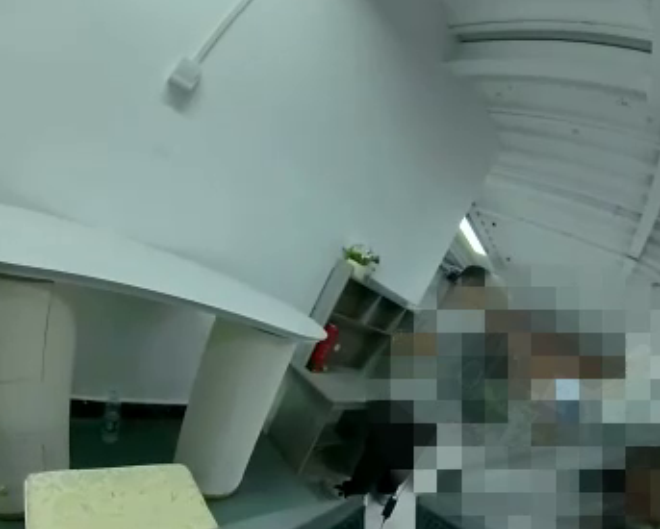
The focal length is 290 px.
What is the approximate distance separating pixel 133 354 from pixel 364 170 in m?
1.272

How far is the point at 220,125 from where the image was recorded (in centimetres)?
102.5

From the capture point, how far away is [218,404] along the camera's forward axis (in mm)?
805

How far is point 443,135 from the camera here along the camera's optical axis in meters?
1.735

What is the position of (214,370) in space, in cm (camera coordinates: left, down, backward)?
(35.5, 29.8, -82.0)

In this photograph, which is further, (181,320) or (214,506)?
(181,320)

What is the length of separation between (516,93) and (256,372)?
2399mm

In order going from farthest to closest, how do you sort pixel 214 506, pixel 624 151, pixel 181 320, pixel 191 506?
pixel 624 151
pixel 181 320
pixel 214 506
pixel 191 506

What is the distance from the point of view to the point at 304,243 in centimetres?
137.1

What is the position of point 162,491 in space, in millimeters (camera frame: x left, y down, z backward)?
(336, 388, -408)

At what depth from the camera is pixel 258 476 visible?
103.7 centimetres

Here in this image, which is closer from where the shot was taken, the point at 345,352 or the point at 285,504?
the point at 285,504

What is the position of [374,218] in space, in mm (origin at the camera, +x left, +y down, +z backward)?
(-231, -252, -1592)

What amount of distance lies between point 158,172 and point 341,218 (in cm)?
80.3

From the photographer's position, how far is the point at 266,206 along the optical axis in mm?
1212

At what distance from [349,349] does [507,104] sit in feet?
6.844

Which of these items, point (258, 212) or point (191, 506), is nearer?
point (191, 506)

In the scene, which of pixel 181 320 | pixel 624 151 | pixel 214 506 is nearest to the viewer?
pixel 214 506

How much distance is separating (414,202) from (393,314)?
0.709 metres

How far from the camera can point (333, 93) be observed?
4.080 ft

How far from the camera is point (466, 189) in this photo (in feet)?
6.771

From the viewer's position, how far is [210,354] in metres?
0.842

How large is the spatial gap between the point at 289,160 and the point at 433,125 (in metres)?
0.960
